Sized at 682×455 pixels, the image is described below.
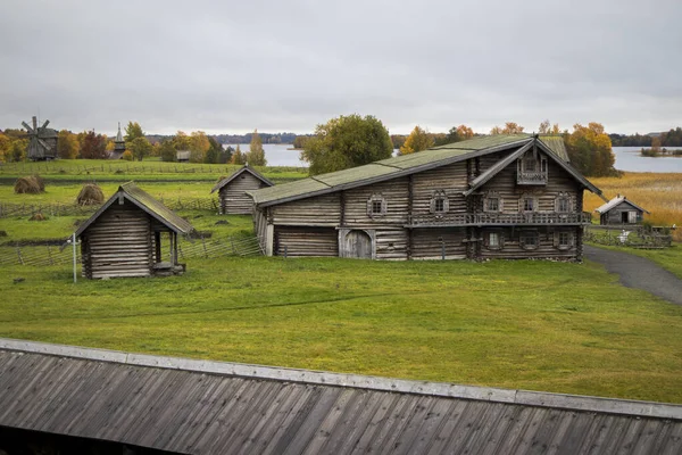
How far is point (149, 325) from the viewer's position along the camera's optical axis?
27.6m

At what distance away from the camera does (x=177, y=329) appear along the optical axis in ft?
89.1

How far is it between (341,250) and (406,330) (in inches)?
797

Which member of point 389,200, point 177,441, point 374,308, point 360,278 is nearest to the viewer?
point 177,441

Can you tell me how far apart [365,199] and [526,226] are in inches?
388

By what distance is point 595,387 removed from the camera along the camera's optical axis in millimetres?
21344

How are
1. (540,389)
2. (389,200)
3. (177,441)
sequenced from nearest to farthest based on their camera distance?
(177,441) < (540,389) < (389,200)

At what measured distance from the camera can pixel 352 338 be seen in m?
26.6

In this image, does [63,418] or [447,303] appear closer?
[63,418]

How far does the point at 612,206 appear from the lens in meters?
71.2

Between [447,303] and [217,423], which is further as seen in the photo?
[447,303]

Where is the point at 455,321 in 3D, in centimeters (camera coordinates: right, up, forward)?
(402, -330, 2988)

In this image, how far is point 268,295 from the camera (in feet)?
112

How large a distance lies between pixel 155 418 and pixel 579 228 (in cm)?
4102

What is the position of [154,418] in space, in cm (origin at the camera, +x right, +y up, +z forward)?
(-298, -304, 1356)

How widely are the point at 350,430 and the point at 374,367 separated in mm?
10394

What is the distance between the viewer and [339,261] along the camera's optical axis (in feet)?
150

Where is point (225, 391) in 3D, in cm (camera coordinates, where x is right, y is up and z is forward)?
(-188, -267, 1382)

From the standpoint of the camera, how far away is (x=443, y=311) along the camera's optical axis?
31750 mm

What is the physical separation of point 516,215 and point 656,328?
20114mm

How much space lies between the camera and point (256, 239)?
5281 centimetres

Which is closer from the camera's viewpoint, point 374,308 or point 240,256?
point 374,308

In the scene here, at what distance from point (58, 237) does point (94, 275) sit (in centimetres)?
1750
